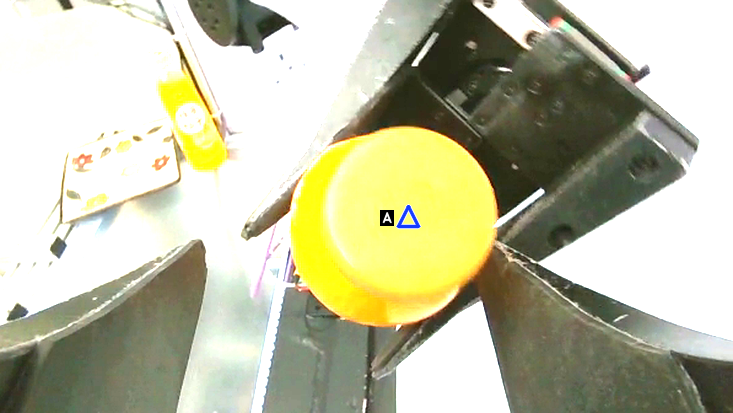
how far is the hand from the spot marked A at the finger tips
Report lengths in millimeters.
42
